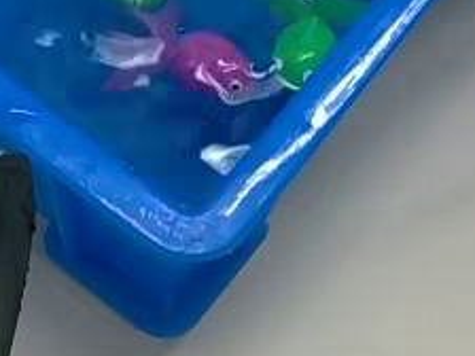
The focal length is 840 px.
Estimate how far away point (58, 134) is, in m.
0.15
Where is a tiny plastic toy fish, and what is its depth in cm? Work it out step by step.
Pixel: (206, 62)
Edge pixels: (95, 40), (249, 60)
Size in pixels = sqrt((249 - 95)**2 + (60 - 40)**2) = 155 px
True size ~ 4.1 cm
Distance from the camera = focal length * true size / size in pixels = 840 * 4.1 / 155 = 22.2 cm
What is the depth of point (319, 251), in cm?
23.6
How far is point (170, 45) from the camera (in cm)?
22.6
